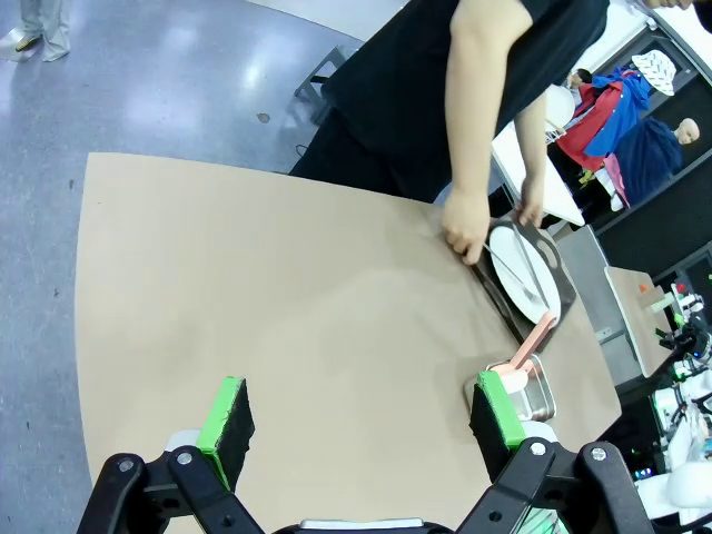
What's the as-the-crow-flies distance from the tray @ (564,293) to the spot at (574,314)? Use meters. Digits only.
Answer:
0.08
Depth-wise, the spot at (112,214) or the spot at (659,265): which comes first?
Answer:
spot at (112,214)
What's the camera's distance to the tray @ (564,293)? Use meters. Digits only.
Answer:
0.96
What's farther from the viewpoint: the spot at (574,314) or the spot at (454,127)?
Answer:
spot at (574,314)
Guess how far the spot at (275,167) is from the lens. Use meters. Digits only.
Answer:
1.79
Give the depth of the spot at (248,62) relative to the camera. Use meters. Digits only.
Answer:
2.09
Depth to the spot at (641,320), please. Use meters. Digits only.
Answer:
1.79
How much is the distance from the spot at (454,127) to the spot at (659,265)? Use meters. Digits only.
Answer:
4.59
